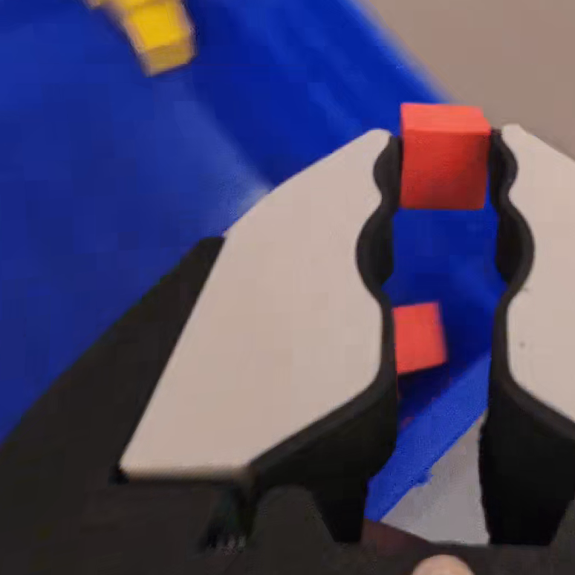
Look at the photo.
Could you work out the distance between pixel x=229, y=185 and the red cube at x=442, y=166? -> The distance from pixel x=229, y=185 to the red cube at x=442, y=166 is 6.6 inches.
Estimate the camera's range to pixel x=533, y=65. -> Measured from the camera, pixel x=533, y=65 is 12.3 inches away.
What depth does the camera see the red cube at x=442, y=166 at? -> The z-distance from the camera to the red cube at x=442, y=166 is 5.1 inches.
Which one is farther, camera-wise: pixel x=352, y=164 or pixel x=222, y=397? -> Checking pixel x=352, y=164 against pixel x=222, y=397, the farther from the camera turns out to be pixel x=352, y=164.
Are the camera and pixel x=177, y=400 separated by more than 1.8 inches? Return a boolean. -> true
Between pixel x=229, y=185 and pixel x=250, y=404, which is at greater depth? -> Of the two, pixel x=229, y=185 and pixel x=250, y=404, the farther is pixel x=229, y=185.
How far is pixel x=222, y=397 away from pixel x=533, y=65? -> The distance of pixel x=222, y=397 from pixel x=533, y=65 is about 12.3 inches.
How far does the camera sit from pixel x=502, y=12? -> In this image, the depth of pixel x=502, y=12 is roughly 12.5 inches.
